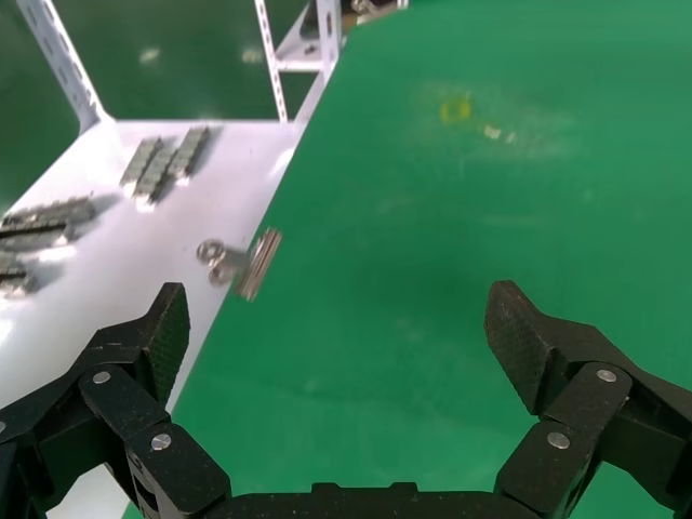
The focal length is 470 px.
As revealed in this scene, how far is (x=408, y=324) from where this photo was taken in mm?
342

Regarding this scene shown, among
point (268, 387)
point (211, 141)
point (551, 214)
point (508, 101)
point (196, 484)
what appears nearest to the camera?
point (196, 484)

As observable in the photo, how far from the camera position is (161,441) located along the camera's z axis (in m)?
0.083

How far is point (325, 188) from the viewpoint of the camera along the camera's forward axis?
0.452m

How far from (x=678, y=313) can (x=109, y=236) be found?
0.602 meters

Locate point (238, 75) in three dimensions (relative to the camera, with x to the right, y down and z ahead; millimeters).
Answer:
(-514, -875, 2198)

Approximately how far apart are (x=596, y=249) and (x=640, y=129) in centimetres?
17.5

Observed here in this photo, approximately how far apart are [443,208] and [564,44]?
0.327 m

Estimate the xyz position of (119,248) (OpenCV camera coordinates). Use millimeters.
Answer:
(-293, -15, 583)

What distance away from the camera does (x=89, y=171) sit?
2.318 feet

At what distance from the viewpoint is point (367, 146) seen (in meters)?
0.491

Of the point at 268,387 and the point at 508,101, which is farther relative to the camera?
the point at 508,101

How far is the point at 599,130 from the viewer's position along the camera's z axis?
47.9 cm

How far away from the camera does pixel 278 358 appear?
1.082 ft

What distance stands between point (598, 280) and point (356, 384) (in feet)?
0.638

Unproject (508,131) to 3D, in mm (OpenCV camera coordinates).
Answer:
(161, -128, 489)

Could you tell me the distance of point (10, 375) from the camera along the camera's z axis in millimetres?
453

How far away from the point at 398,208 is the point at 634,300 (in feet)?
0.621

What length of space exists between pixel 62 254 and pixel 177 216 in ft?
0.511

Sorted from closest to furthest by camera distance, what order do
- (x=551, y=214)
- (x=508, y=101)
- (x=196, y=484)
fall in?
(x=196, y=484) → (x=551, y=214) → (x=508, y=101)

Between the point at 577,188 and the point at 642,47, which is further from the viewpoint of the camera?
the point at 642,47

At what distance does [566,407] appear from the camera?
3.84 inches

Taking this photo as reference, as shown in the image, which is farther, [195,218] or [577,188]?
[195,218]
